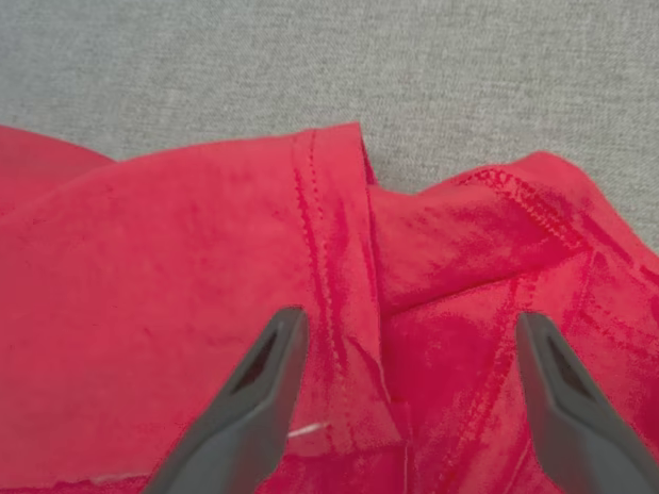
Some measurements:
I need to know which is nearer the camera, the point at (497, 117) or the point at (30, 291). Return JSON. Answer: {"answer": "point at (30, 291)"}
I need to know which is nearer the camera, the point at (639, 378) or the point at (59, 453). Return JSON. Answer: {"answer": "point at (639, 378)"}
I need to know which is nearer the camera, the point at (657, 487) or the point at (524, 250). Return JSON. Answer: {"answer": "point at (657, 487)"}
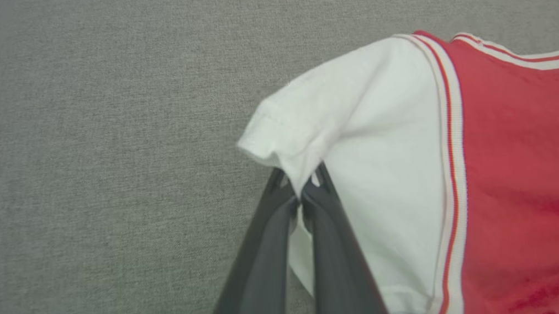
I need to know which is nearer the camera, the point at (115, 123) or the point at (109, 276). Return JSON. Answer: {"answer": "point at (109, 276)"}
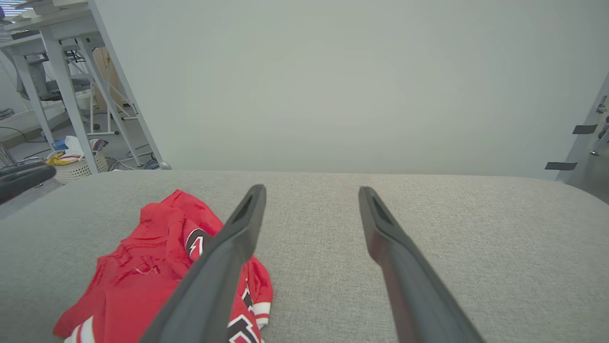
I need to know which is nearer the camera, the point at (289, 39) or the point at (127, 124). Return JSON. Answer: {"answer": "point at (289, 39)"}
